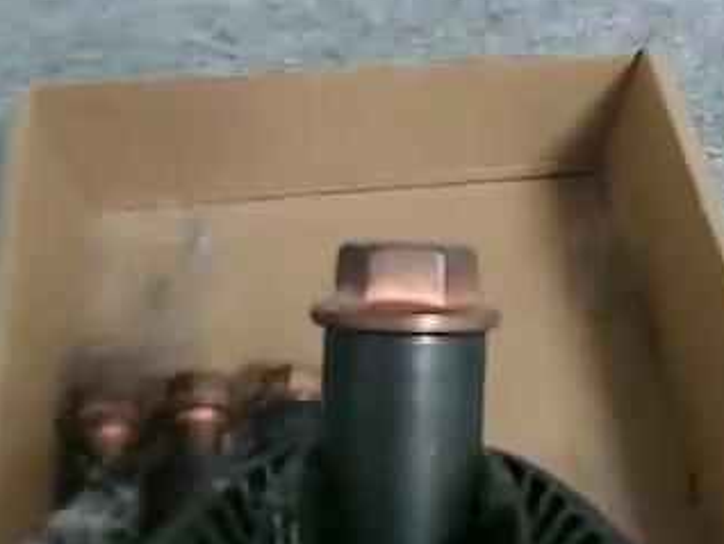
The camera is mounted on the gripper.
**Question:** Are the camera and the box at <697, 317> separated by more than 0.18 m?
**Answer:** Yes

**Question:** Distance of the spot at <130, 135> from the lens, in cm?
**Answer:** I'd estimate 27.5 cm.

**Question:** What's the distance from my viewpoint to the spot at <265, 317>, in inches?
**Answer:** About 11.1 in from the camera.

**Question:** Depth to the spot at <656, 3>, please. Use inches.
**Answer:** 14.2 in, roughly.

